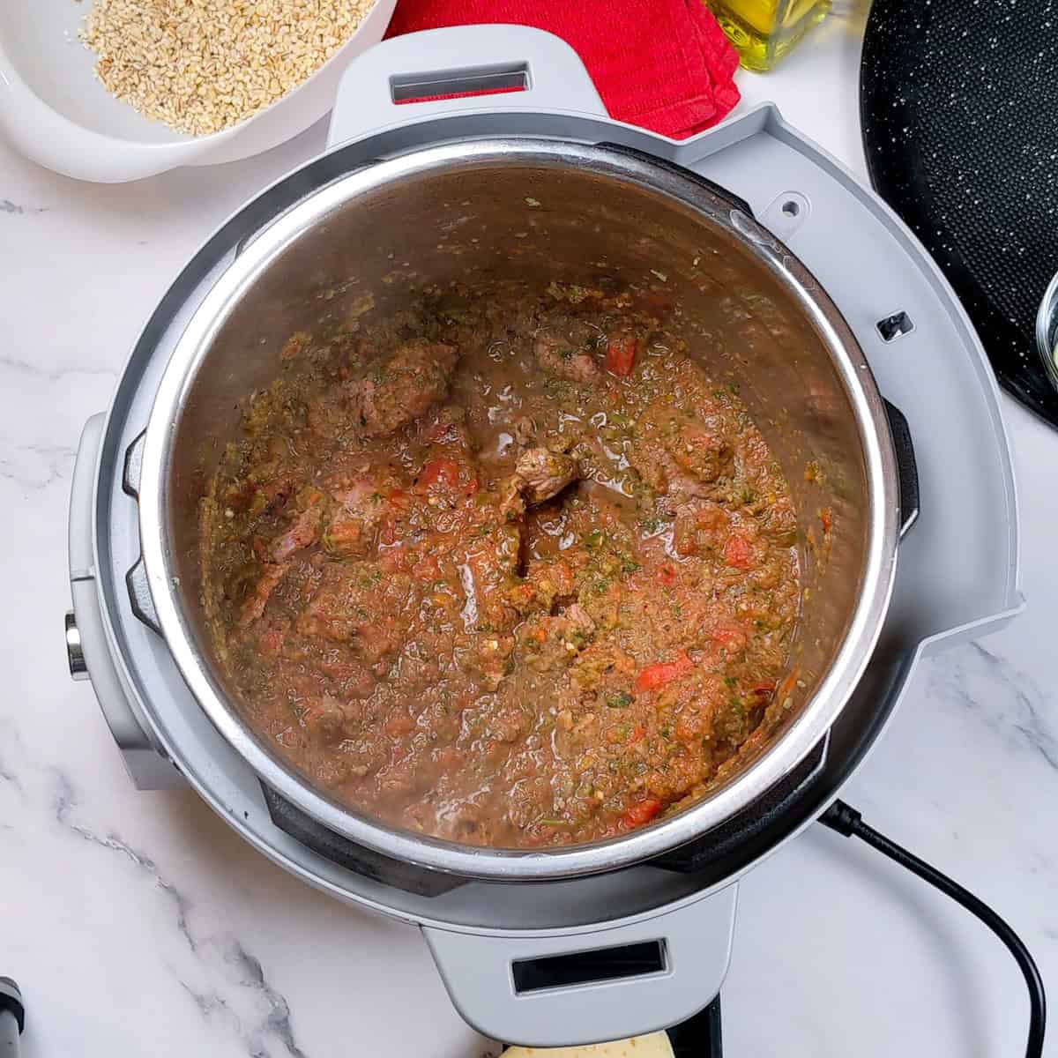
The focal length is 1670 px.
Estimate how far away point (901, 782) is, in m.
0.618
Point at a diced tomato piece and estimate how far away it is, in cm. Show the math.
Pixel: (662, 673)
Opposite edges: (633, 687), (691, 660)
Apparent size = √((691 − 633)² + (687 − 660)²) = 64 px
Physical size ≈ 2.2 cm
Depth = focal length × physical size / apparent size = 1670 × 2.2 / 64 = 57.4 cm
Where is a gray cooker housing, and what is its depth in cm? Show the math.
Pixel: (919, 619)
Opposite edges: (370, 900), (800, 137)
Apparent size = √((800 − 370)² + (900 − 137)²) = 876 px
Physical size ≈ 27.9 cm
Depth = focal length × physical size / apparent size = 1670 × 27.9 / 876 = 53.2 cm
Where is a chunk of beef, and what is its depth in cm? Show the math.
Pixel: (402, 386)
Opposite edges: (355, 423), (453, 347)
Apparent size = √((453 − 355)² + (423 − 347)²) = 124 px
Physical size ≈ 4.4 cm
Depth = focal length × physical size / apparent size = 1670 × 4.4 / 124 = 59.3 cm
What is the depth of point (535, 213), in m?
0.556
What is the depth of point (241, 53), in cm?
64.2
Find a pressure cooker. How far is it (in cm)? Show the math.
Pixel: (793, 382)
Opposite edges: (466, 1019), (629, 130)
Apparent size = √((629 − 466)² + (1019 − 130)²) = 904 px
Physical size ≈ 28.6 cm
Depth = focal length × physical size / apparent size = 1670 × 28.6 / 904 = 52.8 cm
